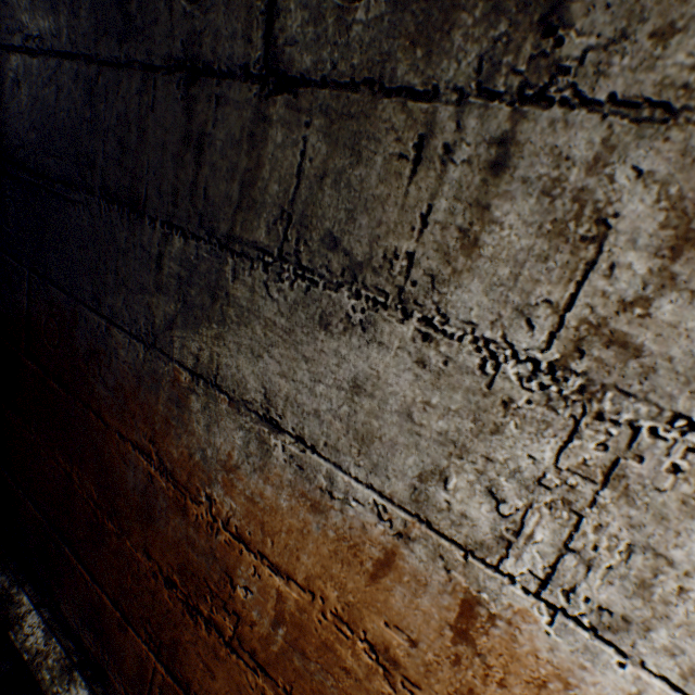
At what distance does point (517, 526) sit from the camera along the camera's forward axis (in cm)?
55

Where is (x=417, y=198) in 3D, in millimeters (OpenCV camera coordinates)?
(114, -243, 564)

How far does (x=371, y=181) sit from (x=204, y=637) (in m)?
1.26

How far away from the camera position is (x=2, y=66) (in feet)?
3.78

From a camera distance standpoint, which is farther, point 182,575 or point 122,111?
point 182,575

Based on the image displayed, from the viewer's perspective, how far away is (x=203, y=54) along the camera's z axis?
72cm

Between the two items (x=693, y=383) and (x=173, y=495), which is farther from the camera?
(x=173, y=495)

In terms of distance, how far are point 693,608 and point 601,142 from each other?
0.62 metres

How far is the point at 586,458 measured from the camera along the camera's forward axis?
50cm

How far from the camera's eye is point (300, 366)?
2.37 ft

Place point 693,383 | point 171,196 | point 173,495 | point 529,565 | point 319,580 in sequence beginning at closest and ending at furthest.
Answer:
point 693,383 → point 529,565 → point 319,580 → point 171,196 → point 173,495

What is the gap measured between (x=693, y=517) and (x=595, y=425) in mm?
153

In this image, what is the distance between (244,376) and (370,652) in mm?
637

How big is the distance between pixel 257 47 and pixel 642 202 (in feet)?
2.28

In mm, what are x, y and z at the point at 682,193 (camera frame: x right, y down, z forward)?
(398, -183, 413)

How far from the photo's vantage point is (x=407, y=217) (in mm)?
578

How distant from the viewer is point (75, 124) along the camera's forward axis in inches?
39.4

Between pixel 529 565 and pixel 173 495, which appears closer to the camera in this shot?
pixel 529 565

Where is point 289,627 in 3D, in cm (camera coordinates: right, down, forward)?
(-14, 66, 82)

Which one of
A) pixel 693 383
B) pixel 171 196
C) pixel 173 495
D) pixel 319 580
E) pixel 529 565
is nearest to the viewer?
pixel 693 383

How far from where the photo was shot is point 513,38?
459 mm

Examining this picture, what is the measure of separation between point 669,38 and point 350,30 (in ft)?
1.41

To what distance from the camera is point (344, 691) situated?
76 centimetres
